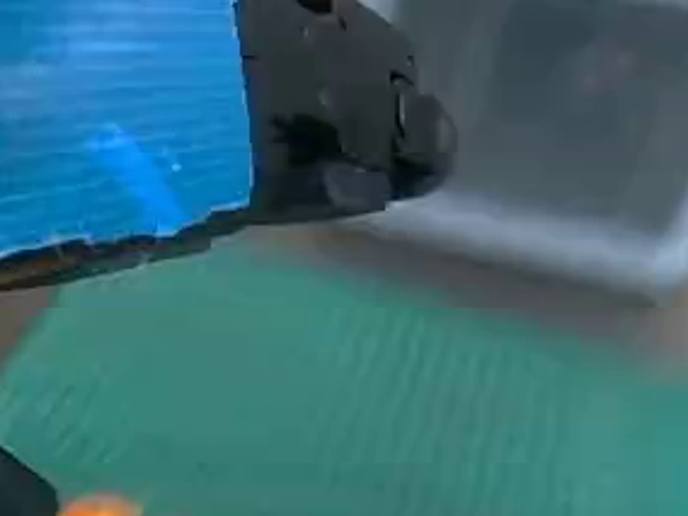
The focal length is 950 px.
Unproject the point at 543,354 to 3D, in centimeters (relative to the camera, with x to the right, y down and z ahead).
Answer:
(9.4, 4.7, 45.7)

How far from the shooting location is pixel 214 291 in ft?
1.507

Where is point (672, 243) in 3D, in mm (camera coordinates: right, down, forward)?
(456, -16, 1380)

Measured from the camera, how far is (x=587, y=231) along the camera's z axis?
1.405 meters

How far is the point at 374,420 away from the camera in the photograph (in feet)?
1.345

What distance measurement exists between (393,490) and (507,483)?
0.049 meters

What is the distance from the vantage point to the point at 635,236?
140.0 centimetres

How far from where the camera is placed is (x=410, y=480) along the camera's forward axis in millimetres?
388

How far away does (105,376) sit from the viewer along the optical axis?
16.01 inches

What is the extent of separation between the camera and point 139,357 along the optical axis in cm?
41.9

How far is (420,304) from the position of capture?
18.58 inches

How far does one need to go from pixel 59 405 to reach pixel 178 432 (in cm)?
5.2

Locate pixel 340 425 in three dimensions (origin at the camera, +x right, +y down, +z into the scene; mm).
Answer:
(-2, 72, 405)

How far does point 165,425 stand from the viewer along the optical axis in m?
0.390

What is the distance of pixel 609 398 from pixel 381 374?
0.346 ft

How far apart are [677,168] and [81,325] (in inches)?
41.56
